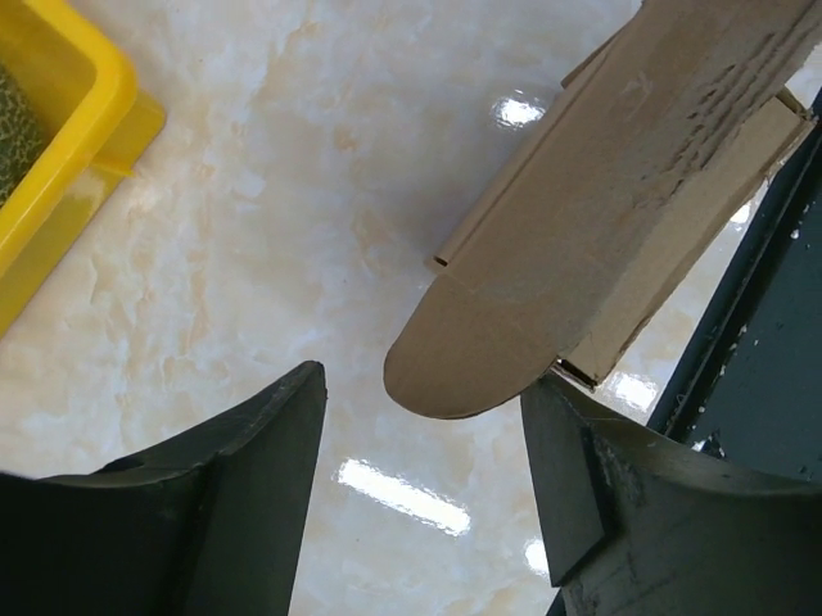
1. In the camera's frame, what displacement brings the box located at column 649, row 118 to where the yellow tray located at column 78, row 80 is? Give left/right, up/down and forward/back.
Left: 24.3 cm, up: 7.3 cm, forward: 13.7 cm.
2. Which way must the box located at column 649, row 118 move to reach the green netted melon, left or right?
Left.
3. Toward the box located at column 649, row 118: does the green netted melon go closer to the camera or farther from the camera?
Closer.
